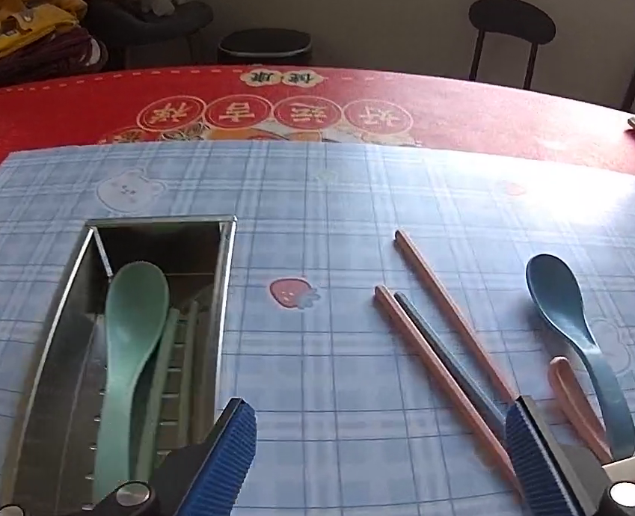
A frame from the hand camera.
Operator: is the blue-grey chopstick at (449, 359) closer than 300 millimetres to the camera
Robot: yes
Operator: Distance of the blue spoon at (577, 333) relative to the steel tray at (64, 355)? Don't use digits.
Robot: two hundred eighty-nine millimetres
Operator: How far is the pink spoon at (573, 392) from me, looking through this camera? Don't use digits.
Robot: two hundred fifteen millimetres
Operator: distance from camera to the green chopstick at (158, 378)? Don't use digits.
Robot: two hundred twenty-nine millimetres
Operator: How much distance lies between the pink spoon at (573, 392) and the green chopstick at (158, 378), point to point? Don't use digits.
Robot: two hundred twenty-four millimetres
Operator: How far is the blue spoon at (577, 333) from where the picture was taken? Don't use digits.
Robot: two hundred forty-two millimetres
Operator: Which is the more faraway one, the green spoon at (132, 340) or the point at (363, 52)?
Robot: the point at (363, 52)
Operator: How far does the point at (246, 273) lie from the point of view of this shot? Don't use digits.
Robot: two hundred eighty-nine millimetres
